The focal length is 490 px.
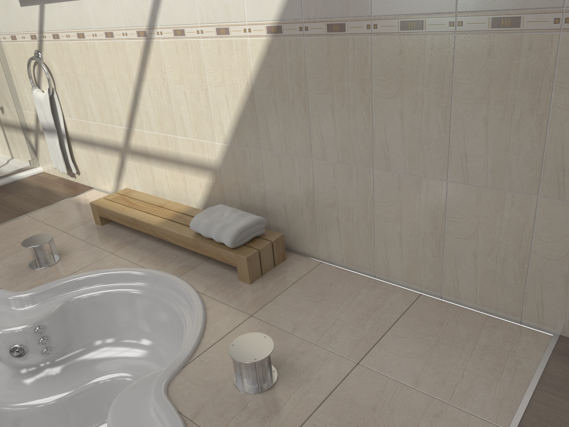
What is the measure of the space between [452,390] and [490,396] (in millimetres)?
113

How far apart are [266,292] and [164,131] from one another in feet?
3.86

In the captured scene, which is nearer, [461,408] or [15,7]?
[461,408]

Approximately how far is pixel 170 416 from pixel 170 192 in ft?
5.41

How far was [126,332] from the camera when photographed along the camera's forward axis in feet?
8.05

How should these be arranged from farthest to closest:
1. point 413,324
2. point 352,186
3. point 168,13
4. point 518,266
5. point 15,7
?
point 15,7, point 168,13, point 352,186, point 413,324, point 518,266

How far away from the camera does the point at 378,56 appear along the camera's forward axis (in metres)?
1.77

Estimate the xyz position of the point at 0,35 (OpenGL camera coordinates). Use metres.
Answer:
(-2.07, 1.30, -3.59)

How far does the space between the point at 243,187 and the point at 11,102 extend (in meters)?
2.37

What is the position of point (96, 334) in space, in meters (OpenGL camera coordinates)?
(-0.93, -0.60, -2.44)

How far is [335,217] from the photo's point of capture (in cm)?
219

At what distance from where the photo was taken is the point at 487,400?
1.50 meters

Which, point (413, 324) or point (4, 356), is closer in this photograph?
point (413, 324)

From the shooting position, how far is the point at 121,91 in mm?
2879

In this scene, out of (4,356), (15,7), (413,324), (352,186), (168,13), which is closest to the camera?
(413,324)

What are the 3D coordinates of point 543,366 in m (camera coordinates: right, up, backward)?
(0.84, -0.49, -1.60)

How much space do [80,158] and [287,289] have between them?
2.15 meters

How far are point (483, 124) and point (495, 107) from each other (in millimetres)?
70

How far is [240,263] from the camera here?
2.18m

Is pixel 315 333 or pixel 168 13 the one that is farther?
pixel 168 13

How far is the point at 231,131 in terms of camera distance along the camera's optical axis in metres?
2.41

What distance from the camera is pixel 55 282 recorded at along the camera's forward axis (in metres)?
2.33

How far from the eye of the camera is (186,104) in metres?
2.55
